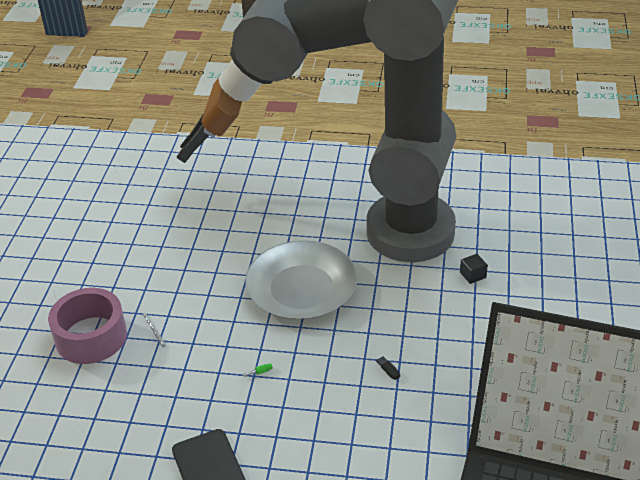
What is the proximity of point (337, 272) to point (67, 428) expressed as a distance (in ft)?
1.439

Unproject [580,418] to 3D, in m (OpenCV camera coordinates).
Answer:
(0.303, 0.208, 1.181)

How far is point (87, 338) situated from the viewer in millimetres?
1343

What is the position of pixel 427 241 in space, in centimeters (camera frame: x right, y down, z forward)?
(15.7, 0.2, 148.4)

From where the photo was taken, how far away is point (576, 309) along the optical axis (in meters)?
1.420

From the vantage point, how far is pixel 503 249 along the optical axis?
1518 millimetres

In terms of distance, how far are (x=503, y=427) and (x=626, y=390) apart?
0.151 meters

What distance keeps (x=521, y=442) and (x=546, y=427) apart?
36mm

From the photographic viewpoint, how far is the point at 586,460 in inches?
46.91

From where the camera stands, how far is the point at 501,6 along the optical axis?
10.730 feet

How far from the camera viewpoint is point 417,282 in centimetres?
147.1

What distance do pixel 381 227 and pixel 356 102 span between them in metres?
1.426

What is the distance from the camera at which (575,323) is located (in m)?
1.156

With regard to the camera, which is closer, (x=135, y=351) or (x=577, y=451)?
(x=577, y=451)

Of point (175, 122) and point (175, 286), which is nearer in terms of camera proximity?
point (175, 286)

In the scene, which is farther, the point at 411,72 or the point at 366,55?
the point at 366,55

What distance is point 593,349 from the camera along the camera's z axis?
115.7cm

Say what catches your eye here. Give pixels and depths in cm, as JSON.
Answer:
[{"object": "plate", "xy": [301, 279], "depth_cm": 147.8}]
